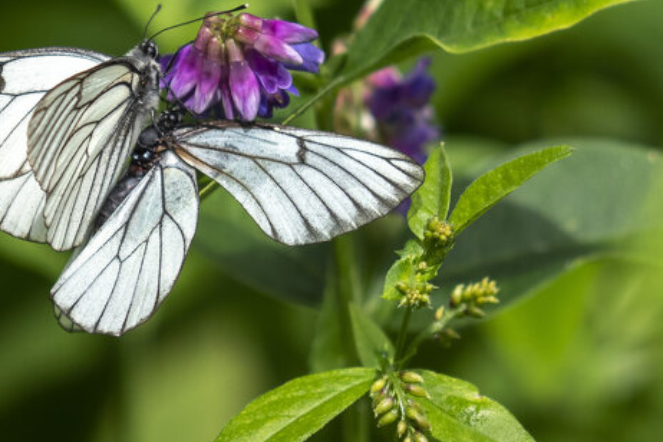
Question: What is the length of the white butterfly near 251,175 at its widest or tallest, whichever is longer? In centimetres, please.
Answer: 5.7 cm.

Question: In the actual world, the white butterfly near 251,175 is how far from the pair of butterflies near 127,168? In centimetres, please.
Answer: 2.7 cm.

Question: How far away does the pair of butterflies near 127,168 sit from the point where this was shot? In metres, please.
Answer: 0.319 m.

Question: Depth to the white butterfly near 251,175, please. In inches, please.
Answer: 11.8 in.

